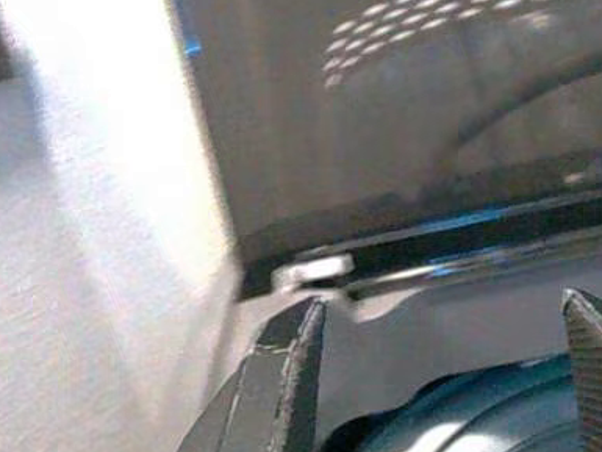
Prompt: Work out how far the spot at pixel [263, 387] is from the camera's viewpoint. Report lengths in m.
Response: 0.083 m.

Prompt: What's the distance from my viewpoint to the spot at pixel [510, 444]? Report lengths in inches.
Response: 16.6 in.

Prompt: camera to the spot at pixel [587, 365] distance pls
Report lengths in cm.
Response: 9.6 cm.

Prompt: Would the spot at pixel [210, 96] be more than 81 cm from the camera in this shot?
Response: No.

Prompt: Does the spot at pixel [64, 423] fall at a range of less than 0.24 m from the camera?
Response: No.

